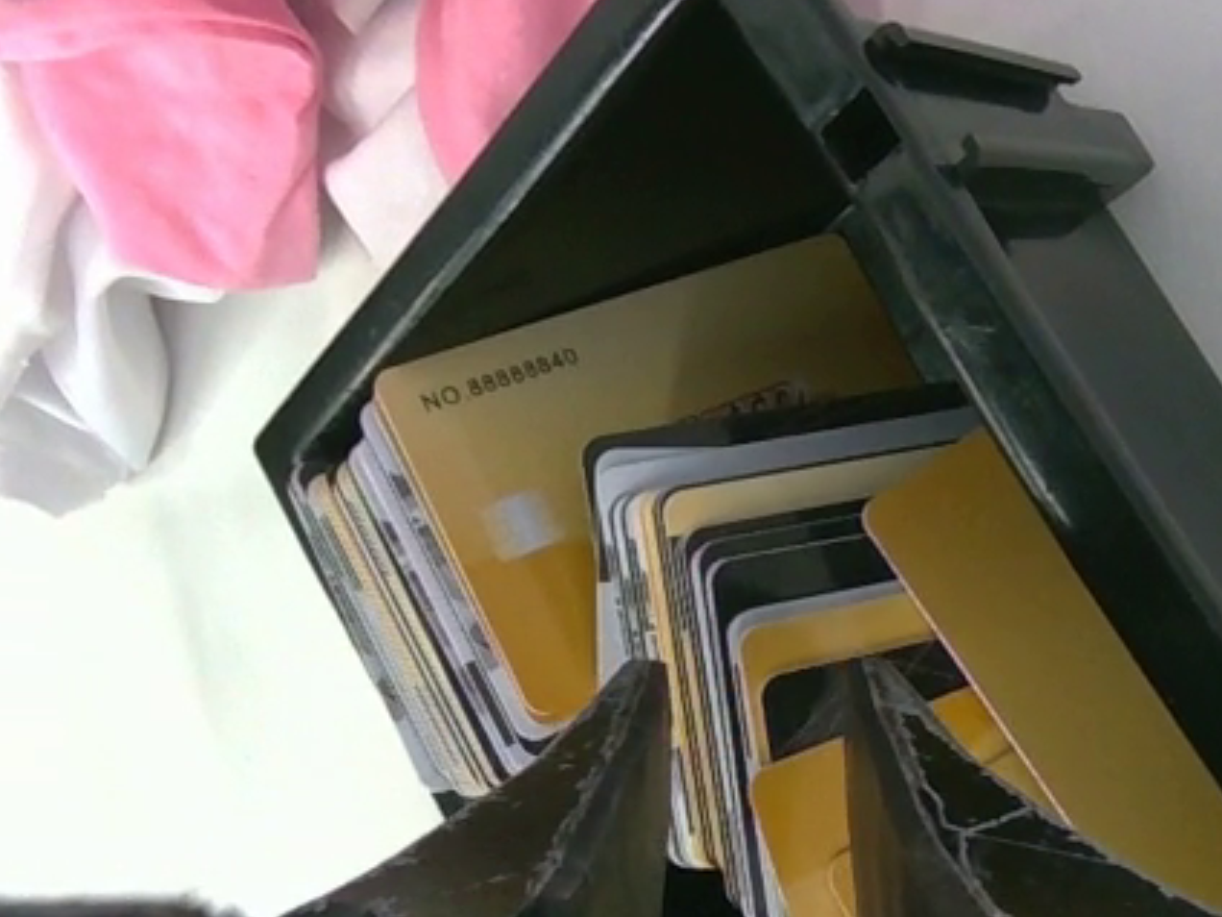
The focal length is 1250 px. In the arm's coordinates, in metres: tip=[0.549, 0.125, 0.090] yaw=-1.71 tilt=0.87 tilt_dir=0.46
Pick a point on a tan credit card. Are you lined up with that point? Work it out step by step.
Tan credit card: at (759, 327)
Going straight down, the gripper lands at: (798, 660)
Gap right in the image ≈ -0.032 m
Gap up in the image ≈ 0.040 m
Image right, in the arm's axes = (cos(yaw), sin(yaw)) = (cos(-1.71), sin(-1.71)) = (-0.139, -0.990)
Image up, in the arm's axes = (-sin(yaw), cos(yaw)) = (0.990, -0.139)
Move = gap right × image right + gap up × image up = -0.032 × (-0.139, -0.990) + 0.040 × (0.990, -0.139) = (0.044, 0.026) m
Target = tip + move = (0.549, 0.125) + (0.044, 0.026) = (0.593, 0.151) m
Distance to move = √(0.044² + 0.026²) = 0.051 m
Lined up (within 0.02 m)? 0.051 ≥ 0.02, so no
